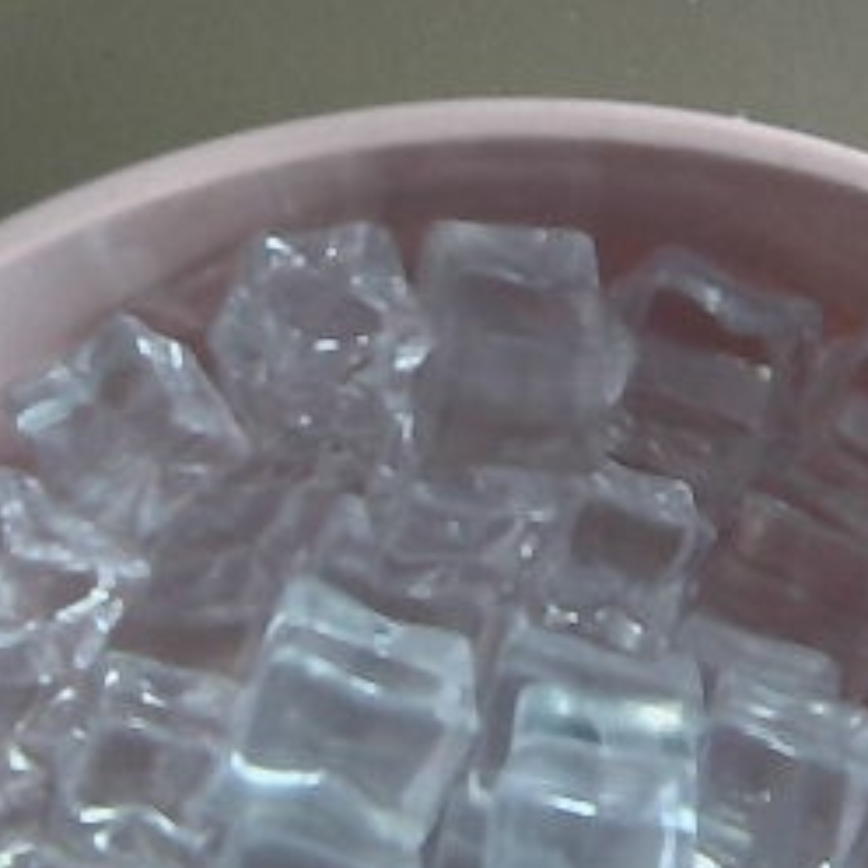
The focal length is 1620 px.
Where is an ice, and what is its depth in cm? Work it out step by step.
Position in the image: (586, 859)
Opposite edges: (490, 831), (687, 862)
Span in the image = sqrt((687 - 490)^2 + (862 - 831)^2) = 199 px
Physical span ≈ 2.3 cm
Depth = focal length * physical span / span in the image = 1620 * 2.3 / 199 = 18.7 cm
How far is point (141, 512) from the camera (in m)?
0.19
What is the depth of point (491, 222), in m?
0.18
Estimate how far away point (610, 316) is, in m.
0.19
